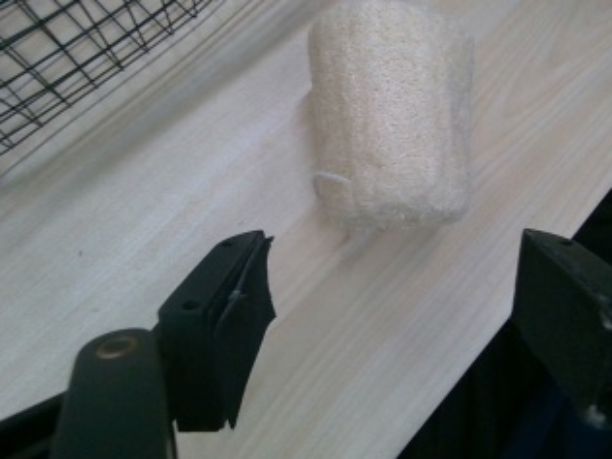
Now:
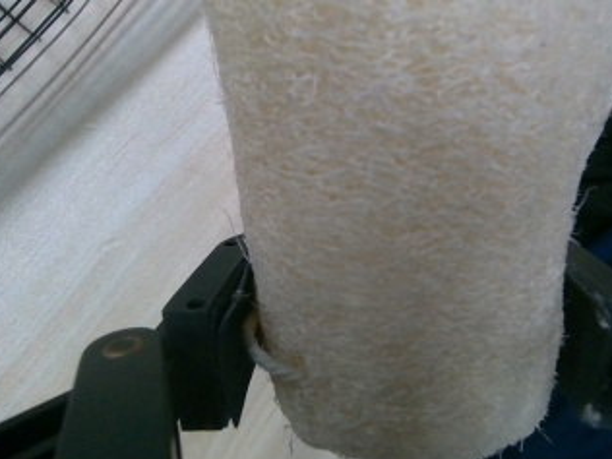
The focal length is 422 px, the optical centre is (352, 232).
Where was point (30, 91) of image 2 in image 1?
[155, 73]
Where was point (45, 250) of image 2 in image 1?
[139, 197]
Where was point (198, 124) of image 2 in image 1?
[278, 112]
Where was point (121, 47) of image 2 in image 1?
[227, 48]
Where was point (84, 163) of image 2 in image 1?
[183, 131]
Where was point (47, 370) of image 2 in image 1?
[118, 304]
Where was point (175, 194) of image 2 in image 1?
[251, 166]
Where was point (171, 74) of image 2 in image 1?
[262, 71]
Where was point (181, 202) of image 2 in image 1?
[255, 173]
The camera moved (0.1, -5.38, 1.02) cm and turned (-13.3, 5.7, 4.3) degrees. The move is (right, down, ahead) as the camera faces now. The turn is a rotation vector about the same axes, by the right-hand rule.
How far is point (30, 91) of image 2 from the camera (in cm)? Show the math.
In image 1: (155, 73)
Lens distortion: small
With the camera's turn undone = (155, 73) rotated by (13.3, -5.7, -4.3) degrees = (53, -45)
Shift in y = -45 − 91 = -136 px
Pixels from centre = -45 − 232 = -277 px
Depth = (focal length × move down − pixels from centre × move ahead) / shift = (422 × (-5.38) − (-277) × 1.02) / (-136) = (-2270.36 − (-282.54)) / (-136) = -1987.82 / (-136) = 14.6 cm
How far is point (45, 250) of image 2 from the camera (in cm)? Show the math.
In image 1: (139, 197)
Lens distortion: small
With the camera's turn undone = (139, 197) rotated by (13.3, -5.7, -4.3) degrees = (66, 109)
Shift in y = 109 − 250 = -141 px
Pixels from centre = 109 − 232 = -123 px
Depth = (focal length × move down − pixels from centre × move ahead) / shift = (422 × (-5.38) − (-123) × 1.02) / (-141) = (-2270.36 − (-125.46)) / (-141) = -2144.9 / (-141) = 15.2 cm
